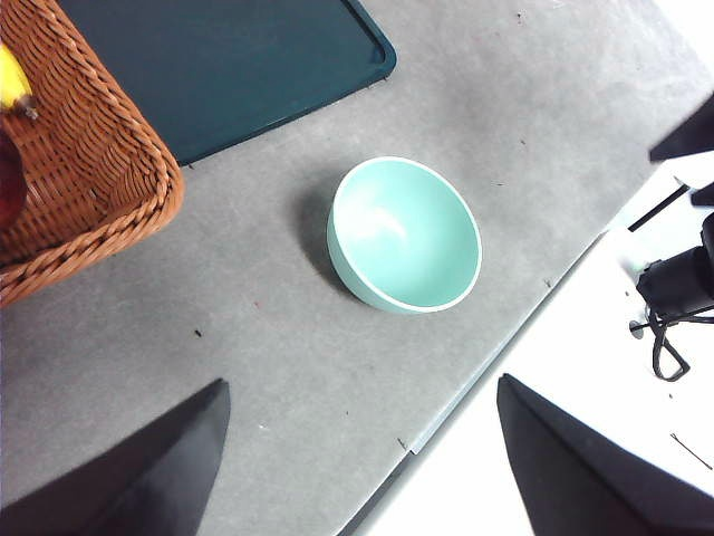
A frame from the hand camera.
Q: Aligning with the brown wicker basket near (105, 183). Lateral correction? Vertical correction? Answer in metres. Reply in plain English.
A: Along its own axes, the gripper should go toward the brown wicker basket by 0.163 m left and 0.010 m up.
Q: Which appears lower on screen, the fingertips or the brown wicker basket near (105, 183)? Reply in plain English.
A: In the 2D image, the fingertips appear lower than the brown wicker basket near (105, 183).
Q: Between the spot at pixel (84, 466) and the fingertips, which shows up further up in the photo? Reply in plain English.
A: In the photo, the fingertips appear further up.
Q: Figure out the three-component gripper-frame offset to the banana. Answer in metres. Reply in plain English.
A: The move that takes the tool tip to the banana, in its own frame, is 0.196 m left, 0.064 m up and 0.195 m forward.
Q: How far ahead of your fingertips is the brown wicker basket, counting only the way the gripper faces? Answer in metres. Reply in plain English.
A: In the gripper's forward direction, the gap from the tips to the brown wicker basket measures 0.210 m.
